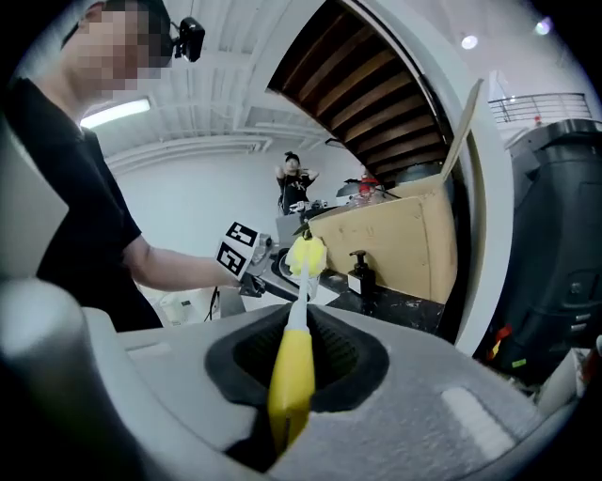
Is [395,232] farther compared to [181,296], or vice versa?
[181,296]

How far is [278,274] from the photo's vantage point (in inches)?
9.69

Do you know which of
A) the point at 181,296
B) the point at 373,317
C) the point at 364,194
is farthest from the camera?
the point at 181,296

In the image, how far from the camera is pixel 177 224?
185.1cm

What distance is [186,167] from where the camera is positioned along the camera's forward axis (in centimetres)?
187.2

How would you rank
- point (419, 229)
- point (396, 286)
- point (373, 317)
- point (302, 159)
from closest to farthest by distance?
point (419, 229) < point (373, 317) < point (396, 286) < point (302, 159)

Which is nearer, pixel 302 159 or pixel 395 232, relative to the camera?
pixel 395 232

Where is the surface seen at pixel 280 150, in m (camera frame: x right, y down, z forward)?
(-0.426, -1.759, 2.682)

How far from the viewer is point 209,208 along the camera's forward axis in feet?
6.881

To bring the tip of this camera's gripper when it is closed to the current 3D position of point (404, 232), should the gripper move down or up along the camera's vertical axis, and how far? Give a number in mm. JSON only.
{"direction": "up", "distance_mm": 60}

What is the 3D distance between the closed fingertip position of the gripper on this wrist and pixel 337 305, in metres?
0.351

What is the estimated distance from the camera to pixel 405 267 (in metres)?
0.332

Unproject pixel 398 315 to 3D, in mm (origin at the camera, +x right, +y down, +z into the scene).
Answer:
(245, 202, 291)

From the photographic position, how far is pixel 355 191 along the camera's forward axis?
1403mm

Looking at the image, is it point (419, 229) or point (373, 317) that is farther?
point (373, 317)

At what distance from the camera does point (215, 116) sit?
157.5 cm

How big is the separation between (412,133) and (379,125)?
1.391 feet

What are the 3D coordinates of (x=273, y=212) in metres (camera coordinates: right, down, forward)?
(-0.531, -0.429, 2.638)

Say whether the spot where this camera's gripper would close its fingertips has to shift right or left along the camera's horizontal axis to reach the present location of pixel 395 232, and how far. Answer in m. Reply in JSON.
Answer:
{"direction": "right", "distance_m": 0.249}

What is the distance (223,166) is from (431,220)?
2.804 metres

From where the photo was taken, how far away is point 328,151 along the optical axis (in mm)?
3028

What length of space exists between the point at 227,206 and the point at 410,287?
2554mm

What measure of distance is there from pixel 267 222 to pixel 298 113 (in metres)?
1.864

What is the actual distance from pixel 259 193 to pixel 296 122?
4.746 feet

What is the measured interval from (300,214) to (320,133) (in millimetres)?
2285

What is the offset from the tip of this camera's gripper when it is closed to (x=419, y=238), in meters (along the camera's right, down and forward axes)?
(0.284, -0.046, 0.172)

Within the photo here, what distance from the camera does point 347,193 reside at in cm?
148.4
